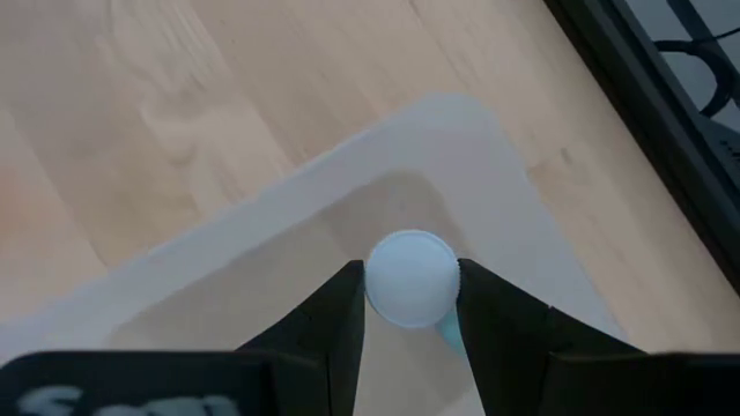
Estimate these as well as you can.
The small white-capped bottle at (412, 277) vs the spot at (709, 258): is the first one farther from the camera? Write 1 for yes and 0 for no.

0

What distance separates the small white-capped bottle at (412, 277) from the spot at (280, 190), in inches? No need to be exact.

around 4 inches

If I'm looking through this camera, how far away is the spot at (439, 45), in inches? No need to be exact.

around 7 inches

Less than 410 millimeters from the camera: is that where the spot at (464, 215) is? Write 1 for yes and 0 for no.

1

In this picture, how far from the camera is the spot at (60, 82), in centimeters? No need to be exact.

around 17 centimeters

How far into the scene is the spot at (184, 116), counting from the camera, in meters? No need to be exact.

around 0.17 meters

